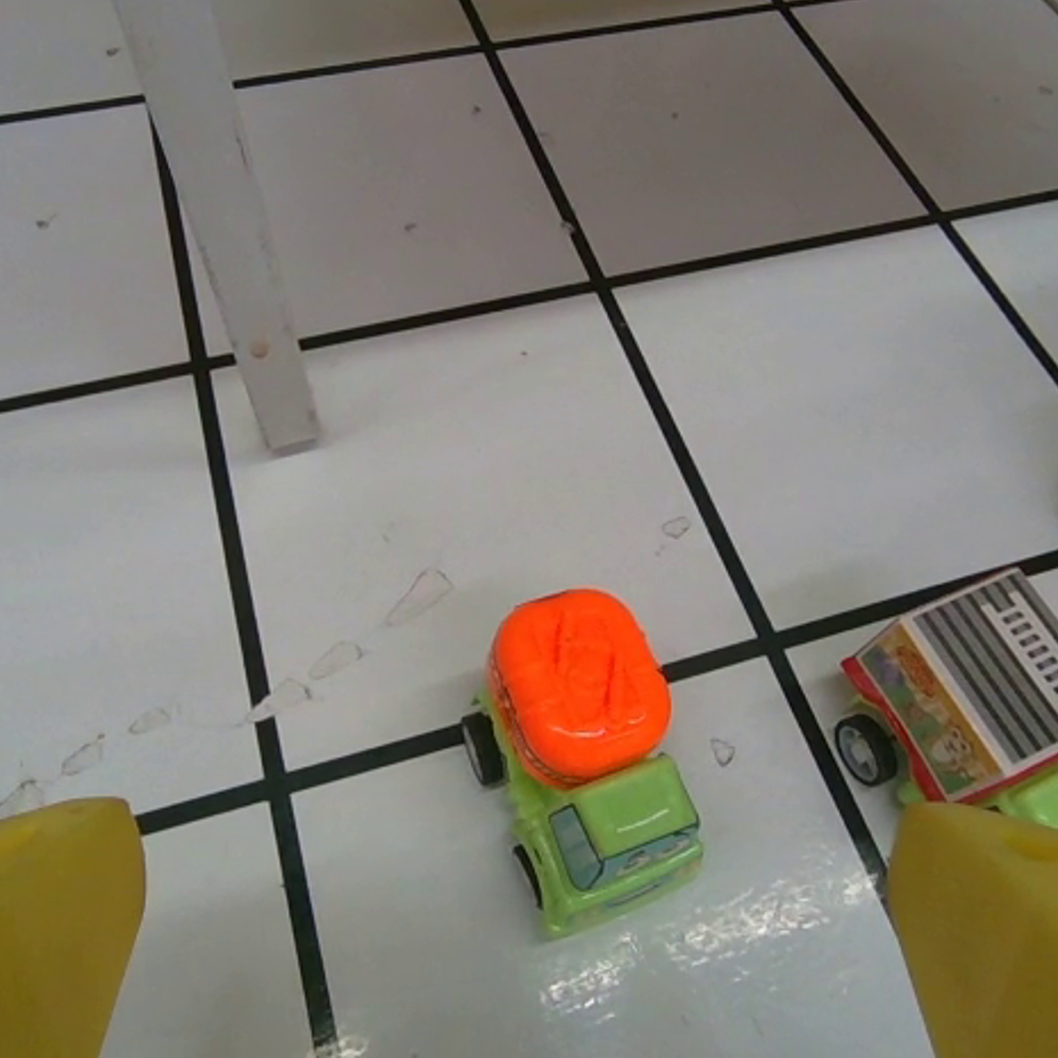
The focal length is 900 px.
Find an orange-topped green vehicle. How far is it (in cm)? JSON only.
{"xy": [565, 726], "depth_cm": 13.7}
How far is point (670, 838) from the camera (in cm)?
13.8
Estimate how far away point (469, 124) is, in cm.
25.5
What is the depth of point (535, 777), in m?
0.144
